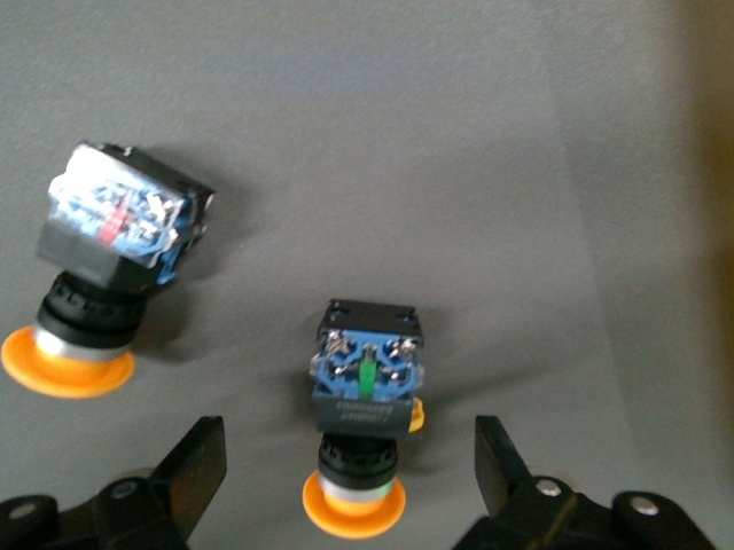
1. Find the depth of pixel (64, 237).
13.1 cm
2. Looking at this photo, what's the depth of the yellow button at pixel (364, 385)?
15.0 cm
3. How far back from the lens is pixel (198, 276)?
16.4 cm
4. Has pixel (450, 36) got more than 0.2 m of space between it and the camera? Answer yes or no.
no
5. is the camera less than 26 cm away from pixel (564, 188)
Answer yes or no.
yes
